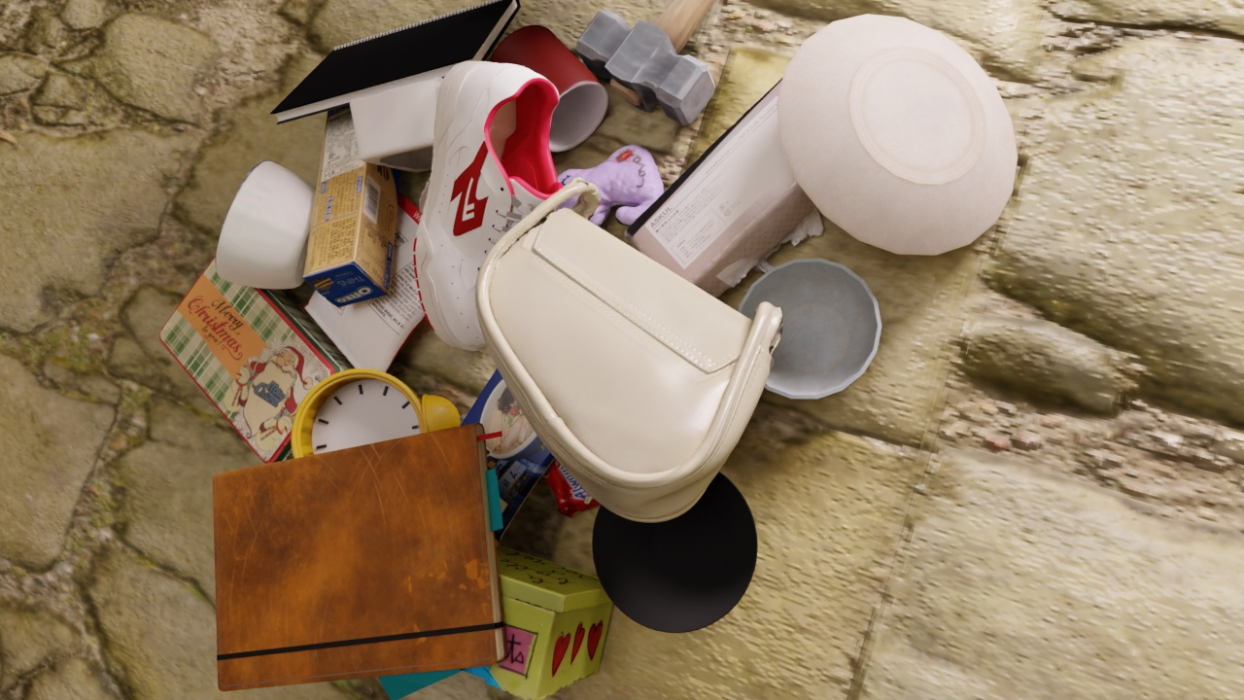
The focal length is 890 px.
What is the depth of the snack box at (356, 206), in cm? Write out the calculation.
Edge pixels: (348, 108), (323, 296)
True size ~ 17.1 cm
Apparent size = sqrt((348 - 323)**2 + (296 - 108)**2) = 190 px
Distance = focal length * true size / apparent size = 890 * 17.1 / 190 = 80.1 cm
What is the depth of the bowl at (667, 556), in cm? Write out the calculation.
Edge pixels: (599, 582), (757, 537)
True size ~ 12.2 cm
Apparent size = sqrt((757 - 599)**2 + (582 - 537)**2) = 164 px
Distance = focal length * true size / apparent size = 890 * 12.2 / 164 = 66.2 cm
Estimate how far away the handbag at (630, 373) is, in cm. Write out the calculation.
Edge pixels: (480, 269), (739, 441)
True size ~ 22.5 cm
Apparent size = sqrt((739 - 480)**2 + (441 - 269)**2) = 311 px
Distance = focal length * true size / apparent size = 890 * 22.5 / 311 = 64.4 cm
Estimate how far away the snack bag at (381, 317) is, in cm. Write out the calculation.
Edge pixels: (420, 215), (318, 326)
True size ~ 13.7 cm
Apparent size = sqrt((420 - 318)**2 + (326 - 215)**2) = 151 px
Distance = focal length * true size / apparent size = 890 * 13.7 / 151 = 80.7 cm
